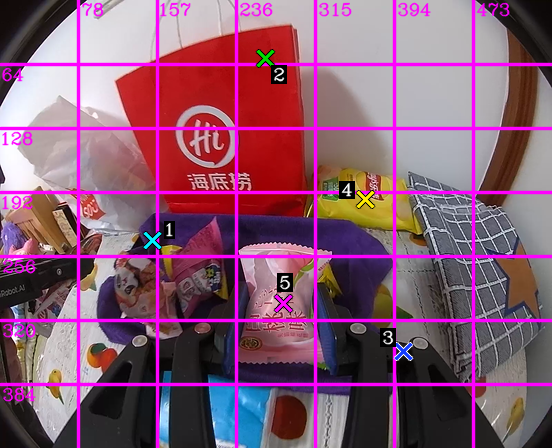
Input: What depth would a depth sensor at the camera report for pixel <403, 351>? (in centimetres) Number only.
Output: 6.5
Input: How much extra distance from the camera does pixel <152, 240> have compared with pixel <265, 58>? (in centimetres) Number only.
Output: 15.5
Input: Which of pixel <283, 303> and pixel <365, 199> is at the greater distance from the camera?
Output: pixel <365, 199>
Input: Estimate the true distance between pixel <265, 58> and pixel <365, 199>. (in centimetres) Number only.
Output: 23.5
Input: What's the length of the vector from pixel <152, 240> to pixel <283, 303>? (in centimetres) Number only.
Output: 28.8
